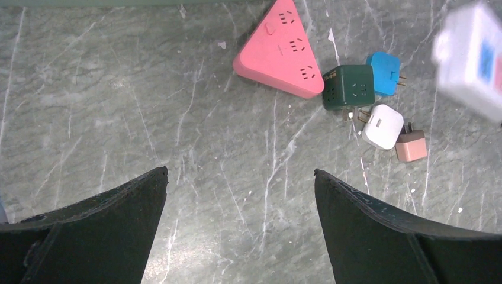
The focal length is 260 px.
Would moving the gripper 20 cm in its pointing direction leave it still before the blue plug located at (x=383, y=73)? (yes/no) yes
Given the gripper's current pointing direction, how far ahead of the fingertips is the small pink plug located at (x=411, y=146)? 17.6 cm
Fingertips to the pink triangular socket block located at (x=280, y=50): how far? 25.7 cm
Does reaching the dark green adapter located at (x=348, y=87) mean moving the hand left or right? right
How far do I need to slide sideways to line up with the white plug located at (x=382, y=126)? 21.7 cm right
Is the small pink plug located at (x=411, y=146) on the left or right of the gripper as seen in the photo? right
